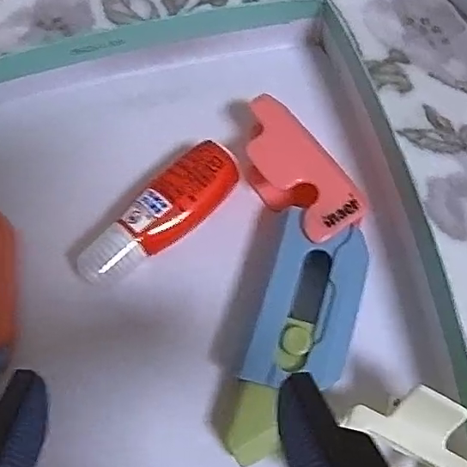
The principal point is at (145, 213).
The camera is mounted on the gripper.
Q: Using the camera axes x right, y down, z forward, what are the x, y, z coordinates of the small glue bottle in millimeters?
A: 14, -22, 207
